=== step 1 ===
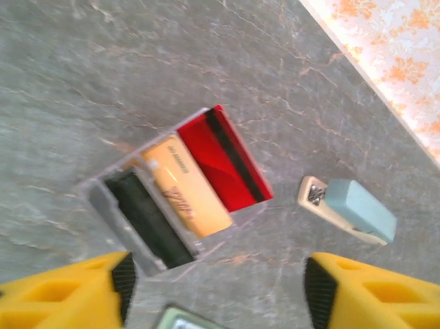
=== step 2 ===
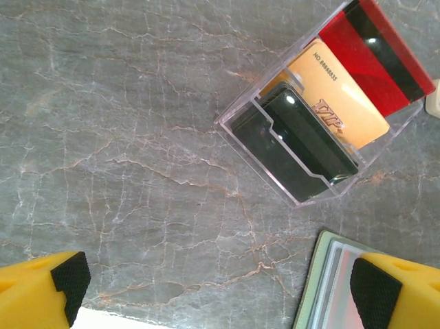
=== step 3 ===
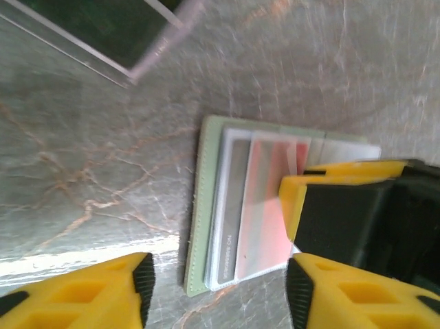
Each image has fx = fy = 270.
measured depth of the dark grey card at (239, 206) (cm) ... 15.7
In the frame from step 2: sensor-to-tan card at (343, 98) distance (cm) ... 20.1
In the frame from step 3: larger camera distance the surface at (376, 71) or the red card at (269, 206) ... surface at (376, 71)
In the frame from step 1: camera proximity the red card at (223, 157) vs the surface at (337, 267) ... surface at (337, 267)
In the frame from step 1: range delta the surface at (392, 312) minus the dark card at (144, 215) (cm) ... -15.7
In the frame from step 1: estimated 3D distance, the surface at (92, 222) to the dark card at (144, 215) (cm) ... 5.3
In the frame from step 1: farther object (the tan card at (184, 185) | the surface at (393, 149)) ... surface at (393, 149)
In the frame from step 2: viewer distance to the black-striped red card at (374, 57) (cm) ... 19.9
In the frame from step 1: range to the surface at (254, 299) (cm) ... 30.1
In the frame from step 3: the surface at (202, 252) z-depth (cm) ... 15.4
